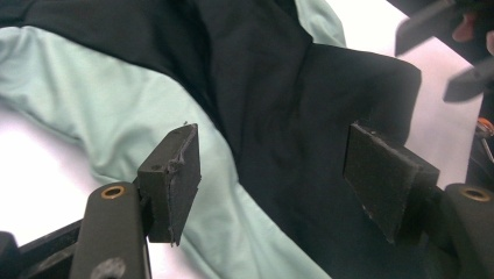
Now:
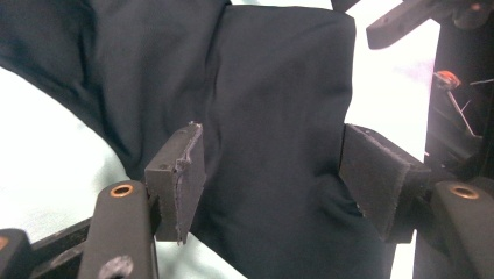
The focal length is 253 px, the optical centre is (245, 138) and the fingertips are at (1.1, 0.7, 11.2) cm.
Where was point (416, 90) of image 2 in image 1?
[461, 137]
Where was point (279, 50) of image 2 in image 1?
[353, 88]
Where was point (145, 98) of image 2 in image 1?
[245, 110]
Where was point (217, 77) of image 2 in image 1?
[299, 102]
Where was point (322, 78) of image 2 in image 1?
[388, 118]
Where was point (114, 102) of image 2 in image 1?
[224, 110]
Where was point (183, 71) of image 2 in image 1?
[275, 93]
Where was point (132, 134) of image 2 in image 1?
[235, 137]
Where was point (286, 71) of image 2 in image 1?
[358, 107]
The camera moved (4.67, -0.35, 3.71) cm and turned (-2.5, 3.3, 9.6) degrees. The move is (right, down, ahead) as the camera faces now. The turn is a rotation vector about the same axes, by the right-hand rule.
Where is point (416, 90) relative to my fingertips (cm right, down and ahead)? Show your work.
Same point in image 1: (461, 137)
Lens distortion: small
With the camera's turn undone = (461, 137) rotated by (2.5, -3.3, -9.6) degrees = (434, 93)
Parallax in x = 434 − 416 = 18 px
Pixels from centre = 434 − 245 = 189 px
Depth = (focal length × move right − pixels from centre × move ahead) ÷ parallax = (253 × 4.67 − 189 × 3.71) ÷ 18 = (1181.51 − 701.19) ÷ 18 = 480.32 ÷ 18 = 26.7 cm
Right of the camera ≈ 18.2 cm
Down from the camera ≈ -5.2 cm
Offset = (right, down, depth) − fingertips = (18.2, -5.2, 26.7) − (1.1, 0.7, 11.2) = (17.1, -5.9, 15.5) cm
Would closing now pinch that exact spot? no
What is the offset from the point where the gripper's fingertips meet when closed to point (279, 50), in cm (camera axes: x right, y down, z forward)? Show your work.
Same point in image 1: (353, 88)
Lens distortion: small
With the camera's turn undone = (353, 88) rotated by (2.5, -3.3, -9.6) degrees = (327, 62)
Parallax in x = 327 − 279 = 48 px
Pixels from centre = 327 − 245 = 82 px
Depth = (focal length × move right − pixels from centre × move ahead) ÷ parallax = (253 × 4.67 − 82 × 3.71) ÷ 48 = (1181.51 − 304.22) ÷ 48 = 877.29 ÷ 48 = 18.3 cm
Right of the camera = (x − centre x) × depth ÷ focal length = (279 − 245) × 18.3 ÷ 253 = 2.5 cm
Down from the camera = (y − centre y) × depth ÷ focal length = (50 − 138) × 18.3 ÷ 253 = -6.4 cm
Offset = (right, down, depth) − fingertips = (2.5, -6.4, 18.3) − (1.1, 0.7, 11.2) = (1.4, -7.1, 7.1) cm
Would closing now pinch that exact spot? no
